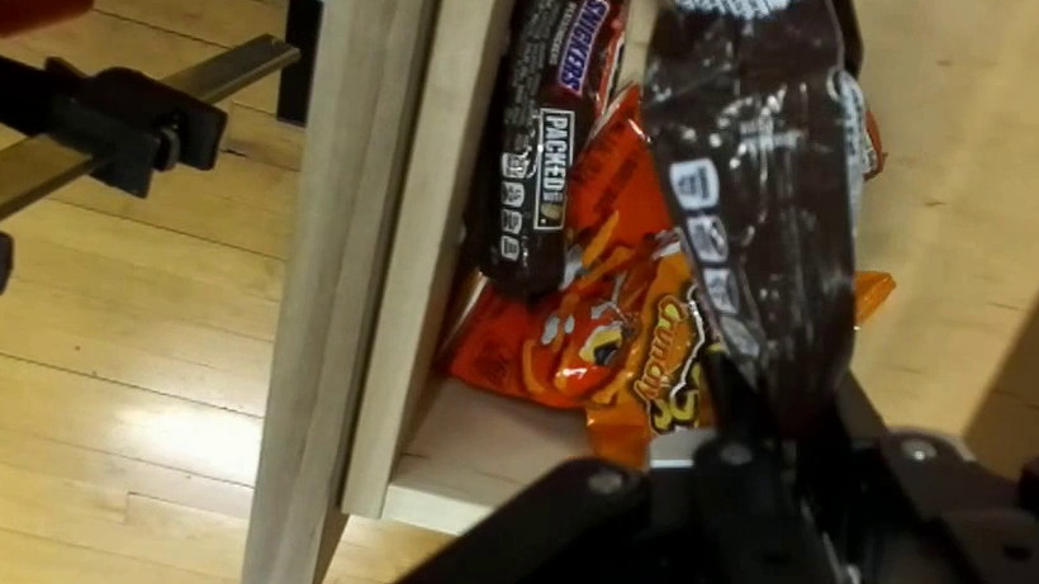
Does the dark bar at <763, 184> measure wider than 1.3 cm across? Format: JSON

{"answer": true}

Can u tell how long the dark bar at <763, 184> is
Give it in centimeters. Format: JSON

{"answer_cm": 5.4}

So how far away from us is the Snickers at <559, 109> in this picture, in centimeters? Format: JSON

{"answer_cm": 28.2}

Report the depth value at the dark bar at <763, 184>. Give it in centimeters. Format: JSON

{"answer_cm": 12.6}

